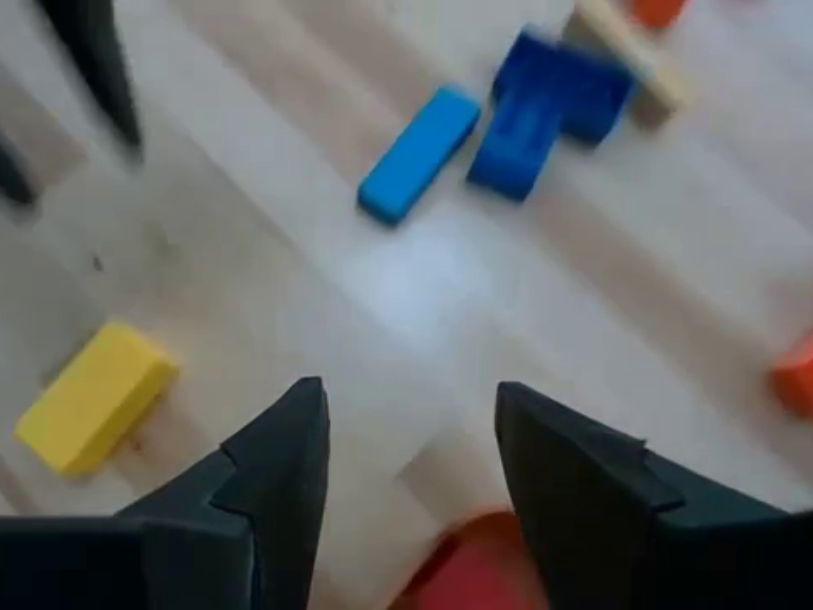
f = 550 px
<question>How wide is the long blue block from the gripper's point of view, in centimeters?</question>
<answer>2.7 cm</answer>
<question>Need the long blue block's length. I need it in centimeters.</question>
<answer>7.8 cm</answer>
<question>Find the distance between the long blue block and the camera. I need it in centimeters.</question>
<answer>27.1 cm</answer>
